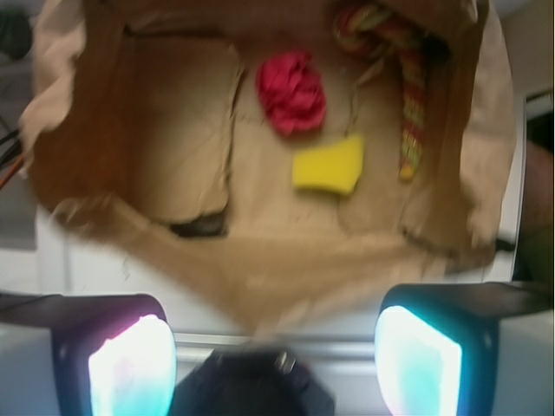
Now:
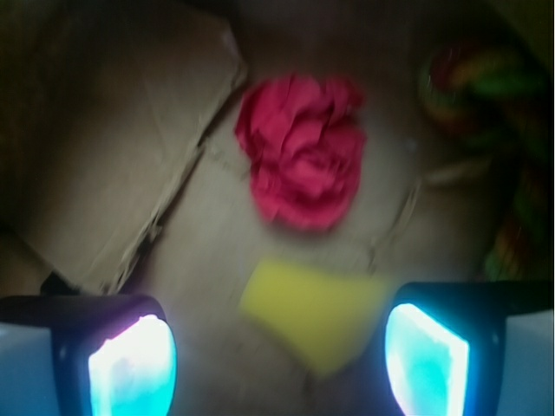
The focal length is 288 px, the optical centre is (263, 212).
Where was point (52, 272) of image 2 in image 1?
[171, 224]
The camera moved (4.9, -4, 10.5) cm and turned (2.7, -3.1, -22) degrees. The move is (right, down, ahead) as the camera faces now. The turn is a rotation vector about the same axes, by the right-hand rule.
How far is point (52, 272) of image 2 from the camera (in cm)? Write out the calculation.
In image 1: (171, 224)
Lens distortion: too large to triangulate
Estimated depth ≈ 15.5 cm
